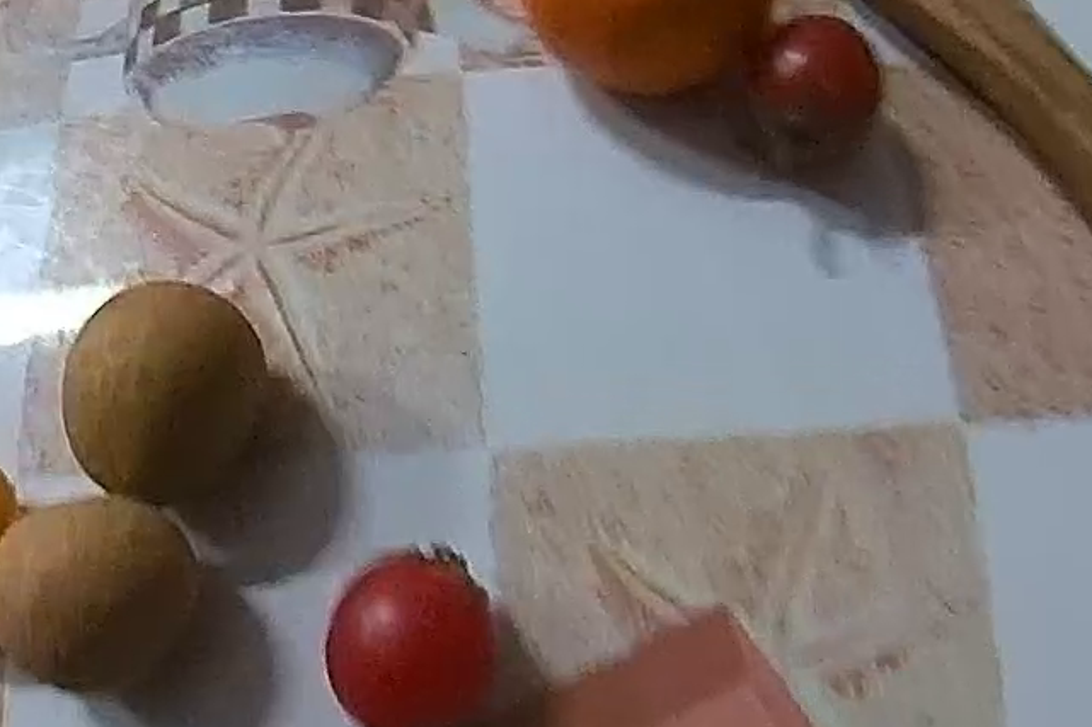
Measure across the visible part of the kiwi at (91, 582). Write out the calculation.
Physical size ~ 2.3 cm
Edge pixels: (91, 501), (91, 692)
Size in pixels = 692 - 501 = 191 px
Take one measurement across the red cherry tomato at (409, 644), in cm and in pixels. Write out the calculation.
Physical size ~ 1.9 cm
Edge pixels: (326, 644), (494, 644)
Size in pixels = 494 - 326 = 168 px
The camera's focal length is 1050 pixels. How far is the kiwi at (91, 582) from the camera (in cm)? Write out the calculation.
Depth = focal length * physical size / size in pixels = 1050 * 2.3 / 191 = 12.6 cm
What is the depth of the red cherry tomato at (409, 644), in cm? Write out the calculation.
Depth = focal length * physical size / size in pixels = 1050 * 1.9 / 168 = 11.9 cm
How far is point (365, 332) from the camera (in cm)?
14.3
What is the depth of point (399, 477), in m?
0.136
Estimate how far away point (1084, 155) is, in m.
0.128
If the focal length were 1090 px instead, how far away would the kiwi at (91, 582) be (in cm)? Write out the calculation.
Depth = focal length * physical size / size in pixels = 1090 * 2.3 / 191 = 13.1 cm
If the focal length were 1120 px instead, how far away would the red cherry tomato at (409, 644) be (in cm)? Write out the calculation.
Depth = focal length * physical size / size in pixels = 1120 * 1.9 / 168 = 12.7 cm
